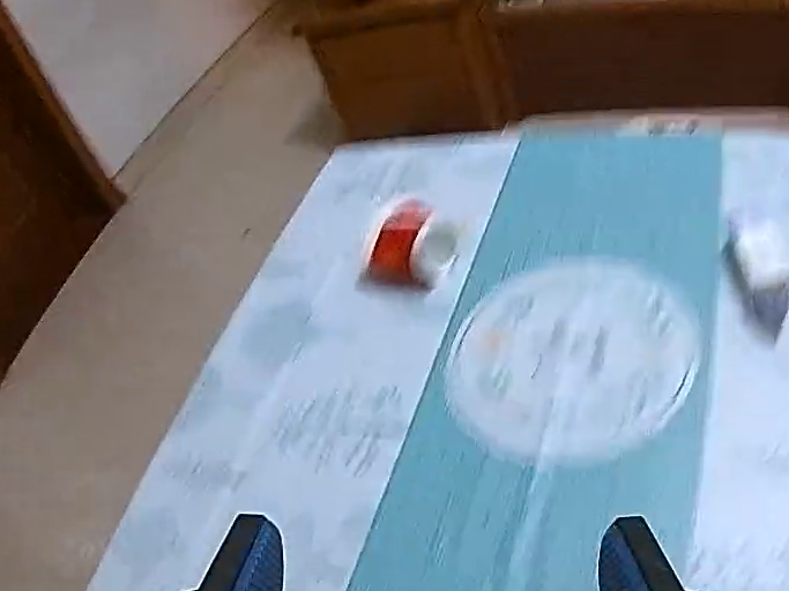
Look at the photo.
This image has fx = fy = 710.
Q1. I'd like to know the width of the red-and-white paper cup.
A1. ~83 millimeters

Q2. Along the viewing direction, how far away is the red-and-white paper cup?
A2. ~657 millimeters

